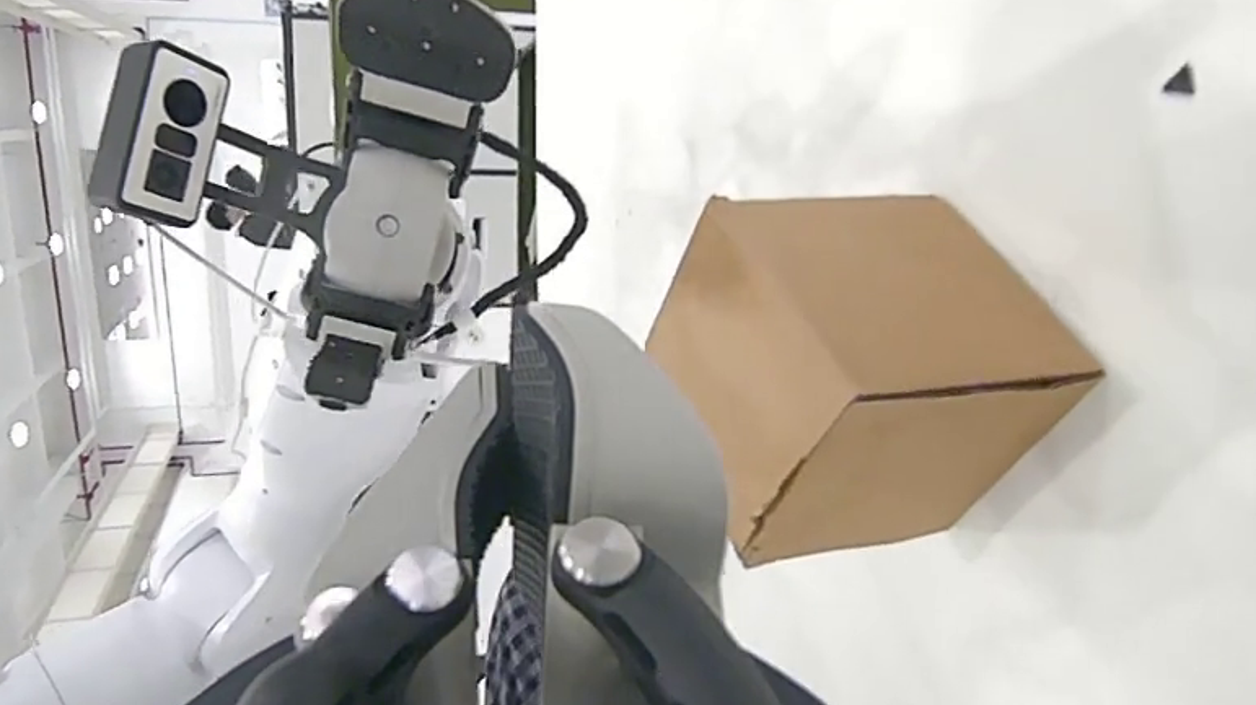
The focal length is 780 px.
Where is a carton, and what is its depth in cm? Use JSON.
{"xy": [877, 363], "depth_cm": 18.8}
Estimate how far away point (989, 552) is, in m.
0.24
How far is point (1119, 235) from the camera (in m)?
0.19
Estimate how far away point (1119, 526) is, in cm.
19.7
